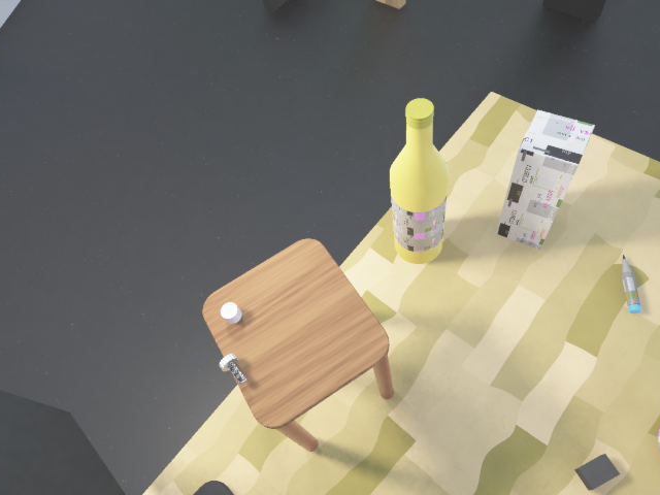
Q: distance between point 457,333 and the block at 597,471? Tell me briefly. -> My estimate is 234 millimetres.
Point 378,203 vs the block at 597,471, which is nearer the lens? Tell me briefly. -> I'd say the block at 597,471.
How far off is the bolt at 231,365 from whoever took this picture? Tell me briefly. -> 501 millimetres.
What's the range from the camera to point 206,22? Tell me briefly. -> Looks like 2564 millimetres.
